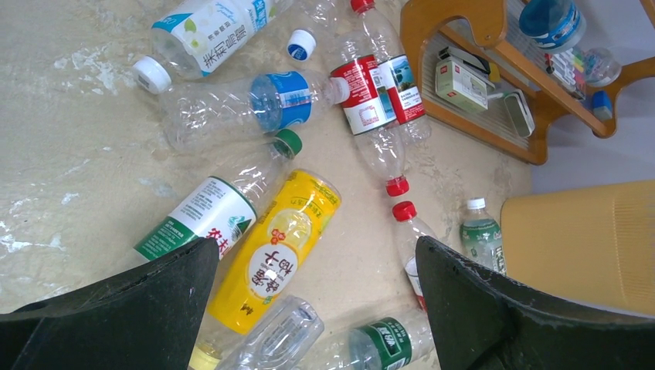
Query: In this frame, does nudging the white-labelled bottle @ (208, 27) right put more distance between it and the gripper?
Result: No
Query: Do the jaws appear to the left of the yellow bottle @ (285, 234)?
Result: No
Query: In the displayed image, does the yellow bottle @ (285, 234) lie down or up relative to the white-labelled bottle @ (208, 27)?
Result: Down
